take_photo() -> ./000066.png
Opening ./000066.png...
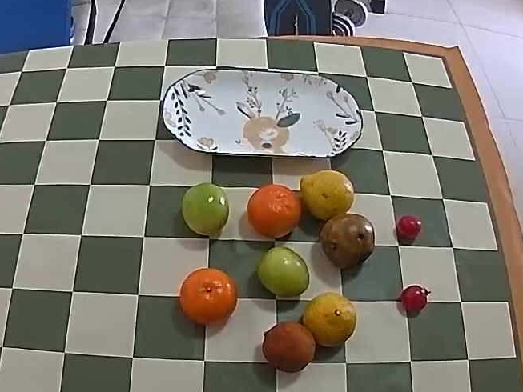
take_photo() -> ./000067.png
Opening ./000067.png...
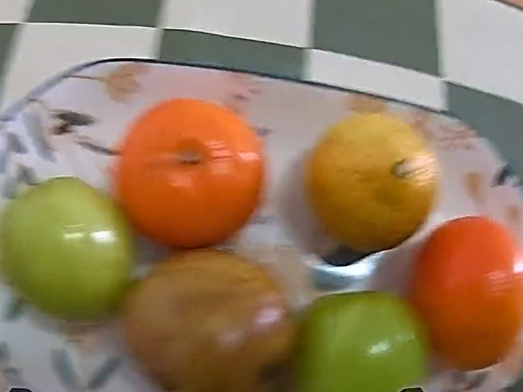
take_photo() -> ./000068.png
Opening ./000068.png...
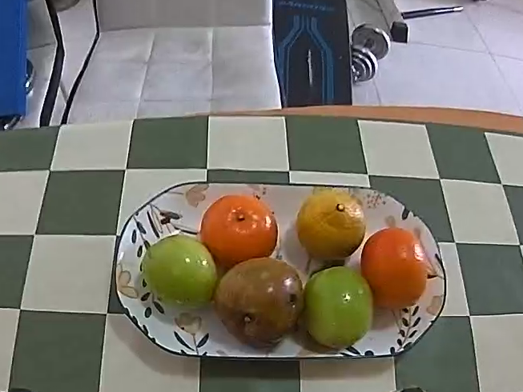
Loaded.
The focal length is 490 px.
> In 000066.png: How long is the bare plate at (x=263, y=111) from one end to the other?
28.5 cm or so.
